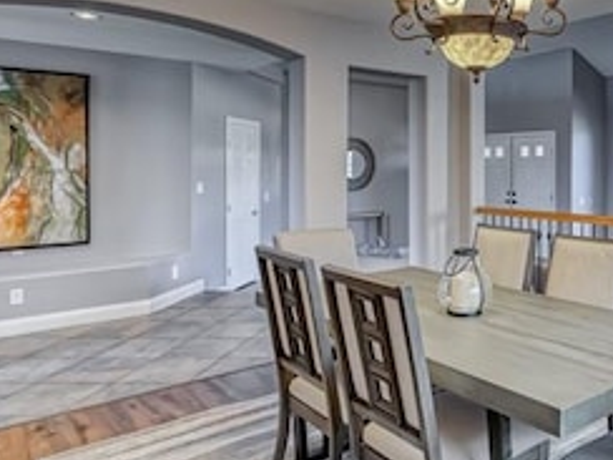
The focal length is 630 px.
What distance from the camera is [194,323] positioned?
19.5 feet

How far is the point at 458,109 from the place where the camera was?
5.25 metres

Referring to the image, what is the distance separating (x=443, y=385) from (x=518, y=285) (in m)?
1.48

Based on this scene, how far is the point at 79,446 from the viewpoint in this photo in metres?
3.58

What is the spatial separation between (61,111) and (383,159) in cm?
433

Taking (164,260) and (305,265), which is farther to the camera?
(164,260)

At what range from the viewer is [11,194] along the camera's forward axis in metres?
6.13

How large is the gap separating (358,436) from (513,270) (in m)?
1.42

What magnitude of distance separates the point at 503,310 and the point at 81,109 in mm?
4917

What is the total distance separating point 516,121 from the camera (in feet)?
28.3

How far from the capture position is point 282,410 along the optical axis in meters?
2.76

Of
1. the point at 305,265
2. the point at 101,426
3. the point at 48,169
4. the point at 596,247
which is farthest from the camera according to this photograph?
the point at 48,169

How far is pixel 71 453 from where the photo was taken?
3.49 metres

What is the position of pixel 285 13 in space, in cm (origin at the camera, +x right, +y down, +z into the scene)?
(-11, -150, 442)

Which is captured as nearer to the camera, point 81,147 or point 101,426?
point 101,426

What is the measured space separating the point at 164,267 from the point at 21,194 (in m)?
1.28

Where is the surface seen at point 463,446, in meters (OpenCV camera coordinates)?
(0.50, 0.67, 1.96)

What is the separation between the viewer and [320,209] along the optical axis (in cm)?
472

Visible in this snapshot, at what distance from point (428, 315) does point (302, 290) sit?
52cm

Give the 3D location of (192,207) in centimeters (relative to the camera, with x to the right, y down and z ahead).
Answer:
(-103, -26, 696)

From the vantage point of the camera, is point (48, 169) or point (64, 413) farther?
point (48, 169)

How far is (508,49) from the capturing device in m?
2.33

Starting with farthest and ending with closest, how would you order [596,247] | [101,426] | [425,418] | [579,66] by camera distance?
[579,66]
[101,426]
[596,247]
[425,418]
